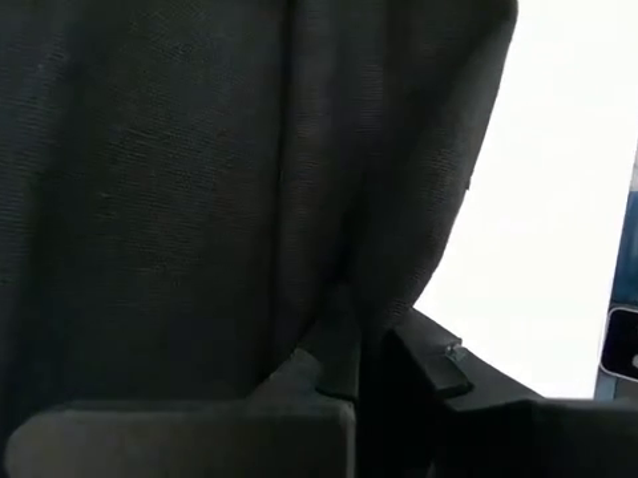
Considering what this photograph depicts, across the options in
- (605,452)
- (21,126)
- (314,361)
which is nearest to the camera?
(605,452)

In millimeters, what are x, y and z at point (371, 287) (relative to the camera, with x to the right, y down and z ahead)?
(12, 11, 100)

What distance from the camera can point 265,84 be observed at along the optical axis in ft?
0.375

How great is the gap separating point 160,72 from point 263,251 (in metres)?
0.052

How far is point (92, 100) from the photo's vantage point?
10.0 cm

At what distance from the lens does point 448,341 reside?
77mm

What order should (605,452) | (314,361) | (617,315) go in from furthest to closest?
(617,315) > (314,361) > (605,452)

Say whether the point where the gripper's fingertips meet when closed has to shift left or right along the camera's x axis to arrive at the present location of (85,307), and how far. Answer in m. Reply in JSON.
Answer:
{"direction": "left", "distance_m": 0.067}

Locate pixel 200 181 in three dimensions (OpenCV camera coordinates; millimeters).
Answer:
(-31, -15, 111)

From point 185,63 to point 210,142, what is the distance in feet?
0.066

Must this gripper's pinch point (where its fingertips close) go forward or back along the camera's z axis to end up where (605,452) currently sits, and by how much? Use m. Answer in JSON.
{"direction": "back", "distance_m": 0.075}

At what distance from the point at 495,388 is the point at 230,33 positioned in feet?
0.333

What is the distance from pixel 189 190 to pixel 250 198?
1.6 centimetres

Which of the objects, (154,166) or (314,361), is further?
(154,166)

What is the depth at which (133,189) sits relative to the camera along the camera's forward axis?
0.345ft

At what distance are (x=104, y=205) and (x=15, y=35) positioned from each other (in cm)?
4.0

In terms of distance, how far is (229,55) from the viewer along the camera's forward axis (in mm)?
111

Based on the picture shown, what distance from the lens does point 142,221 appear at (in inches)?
4.18

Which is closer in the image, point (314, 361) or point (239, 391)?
point (314, 361)

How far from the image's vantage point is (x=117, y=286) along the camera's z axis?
0.344ft

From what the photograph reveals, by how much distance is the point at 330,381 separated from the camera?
63 millimetres

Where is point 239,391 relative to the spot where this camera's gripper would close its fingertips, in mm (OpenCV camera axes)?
(-33, 23, 12)

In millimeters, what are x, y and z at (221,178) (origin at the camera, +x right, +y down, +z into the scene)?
(-26, -16, 113)

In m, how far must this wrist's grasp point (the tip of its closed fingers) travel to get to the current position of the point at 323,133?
0.049

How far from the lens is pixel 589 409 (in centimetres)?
3.4

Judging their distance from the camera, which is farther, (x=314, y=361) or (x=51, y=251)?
(x=51, y=251)

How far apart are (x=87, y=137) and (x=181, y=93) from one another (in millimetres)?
25
